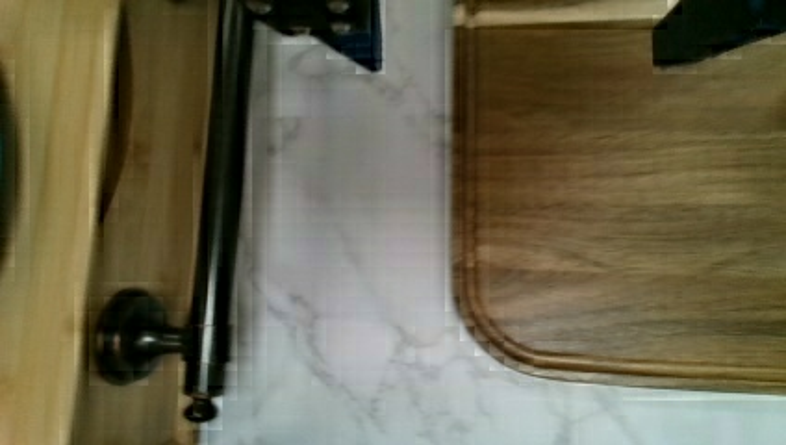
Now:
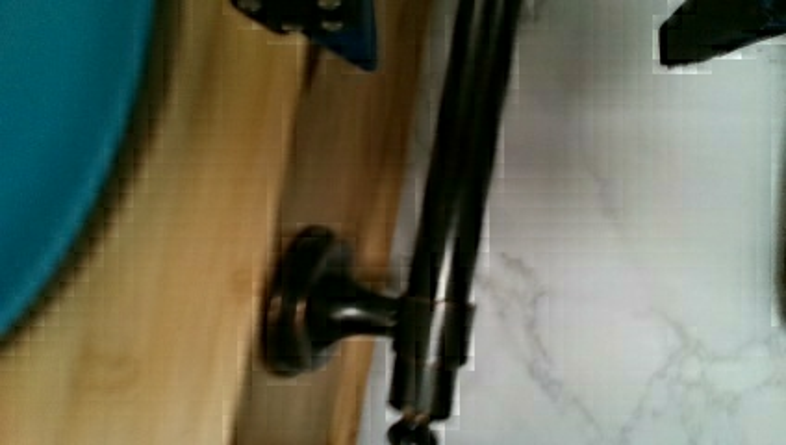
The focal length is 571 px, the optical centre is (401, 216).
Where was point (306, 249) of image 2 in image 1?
[119, 302]
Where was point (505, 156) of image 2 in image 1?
[286, 225]
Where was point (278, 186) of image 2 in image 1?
[90, 267]
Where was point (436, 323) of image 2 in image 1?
[206, 339]
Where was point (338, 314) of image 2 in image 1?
[140, 341]
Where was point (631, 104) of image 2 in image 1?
[362, 185]
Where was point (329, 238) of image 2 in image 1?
[136, 295]
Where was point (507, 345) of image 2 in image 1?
[296, 355]
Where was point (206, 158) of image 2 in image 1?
[47, 255]
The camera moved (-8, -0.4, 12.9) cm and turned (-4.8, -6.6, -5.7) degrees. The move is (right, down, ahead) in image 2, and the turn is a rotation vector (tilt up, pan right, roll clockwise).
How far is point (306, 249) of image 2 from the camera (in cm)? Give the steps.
Same point in image 1: (119, 302)
Lens distortion: small
Corrected for the turn = (119, 302) rotated by (4.8, 6.6, 5.7) degrees = (194, 227)
Disparity in x = 194 − 306 = -112 px
Pixels from centre = 194 − 401 = -207 px
Depth = (focal length × move right − pixels from centre × move ahead) ÷ disparity = (571 × (-8) − (-207) × 12.9) ÷ (-112) = (-4568 − (-2670.3)) ÷ (-112) = -1897.7 ÷ (-112) = 16.9 cm
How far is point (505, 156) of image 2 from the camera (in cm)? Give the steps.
Same point in image 1: (286, 225)
Lens distortion: small
Corrected for the turn = (286, 225) rotated by (4.8, 6.6, 5.7) degrees = (355, 169)
Disparity in x = 355 − 505 = -150 px
Pixels from centre = 355 − 401 = -46 px
Depth = (focal length × move right − pixels from centre × move ahead) ÷ disparity = (571 × (-8) − (-46) × 12.9) ÷ (-150) = (-4568 − (-593.4)) ÷ (-150) = -3974.6 ÷ (-150) = 26.5 cm
